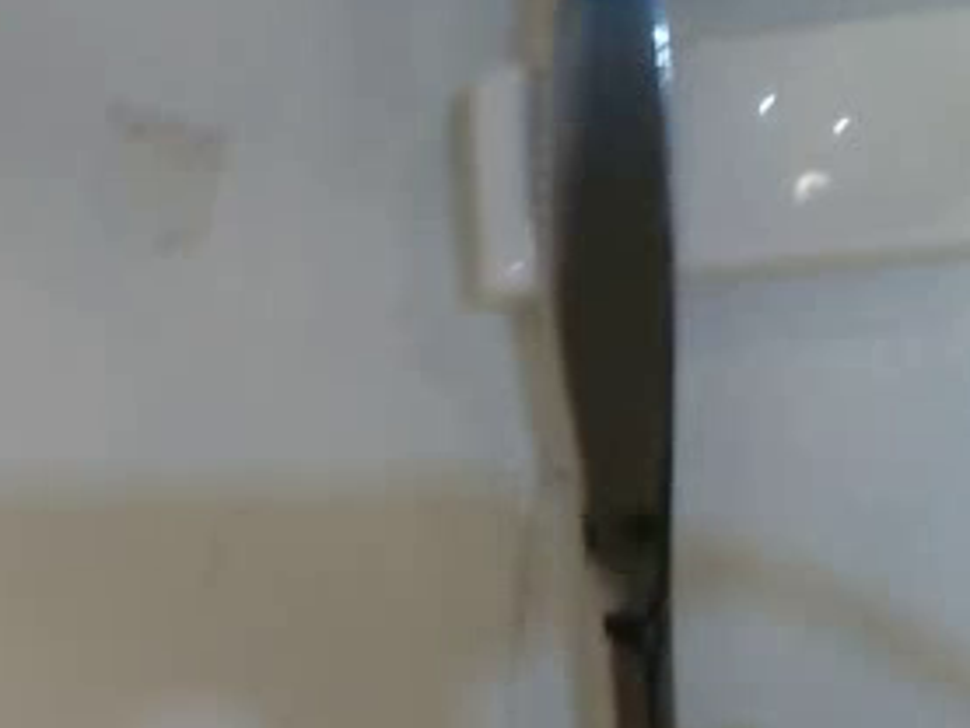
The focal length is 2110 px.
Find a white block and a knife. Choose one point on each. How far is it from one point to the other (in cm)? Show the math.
White block: at (849, 134), depth ≈ 27.8 cm
Knife: at (621, 481), depth ≈ 28.6 cm
Difference across the image ≈ 5.3 cm
Depth difference = 28.6 − 27.8 = 0.8 cm
Straight-line distance = √(difference across the image² + depth difference²) = √(5.3² + 0.8²) = 5.4 cm
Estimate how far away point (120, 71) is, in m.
0.317
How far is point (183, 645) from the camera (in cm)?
31.6
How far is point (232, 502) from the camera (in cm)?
31.4
